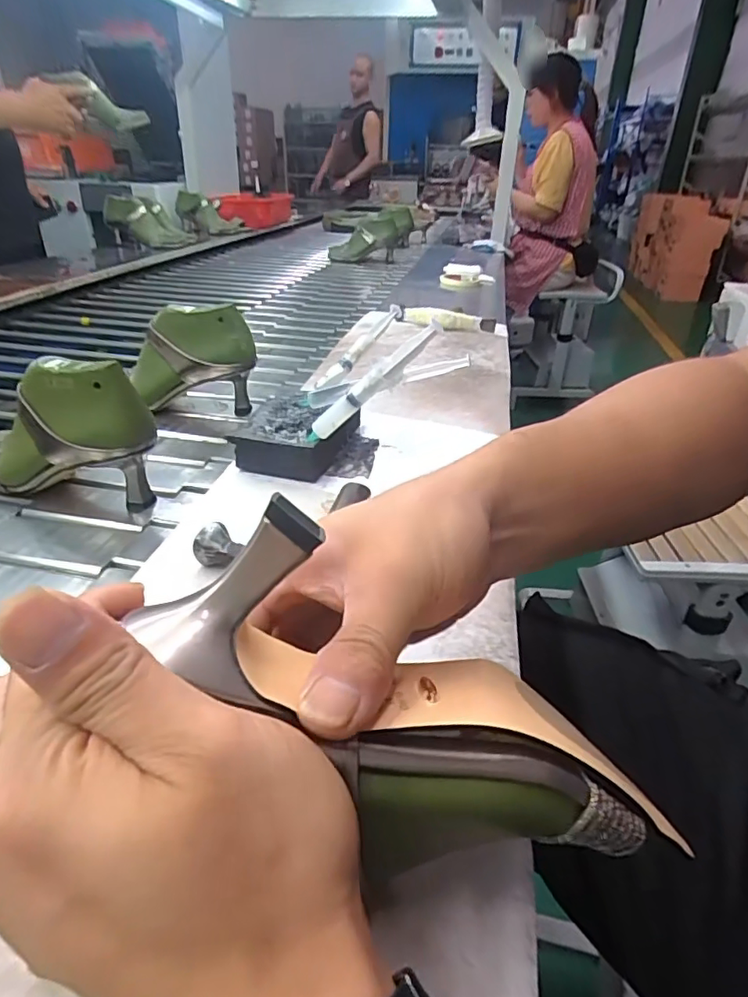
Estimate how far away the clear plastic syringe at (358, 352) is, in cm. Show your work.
Edge pixels: (400, 307), (320, 389)
Actual span ≈ 11.8 cm
Apparent span = √((400 - 320)² + (389 - 307)²) = 115 px
Focal length ≈ 570 px
Distance from the camera = focal length × actual span / apparent span = 570 × 11.8 / 115 = 58.5 cm
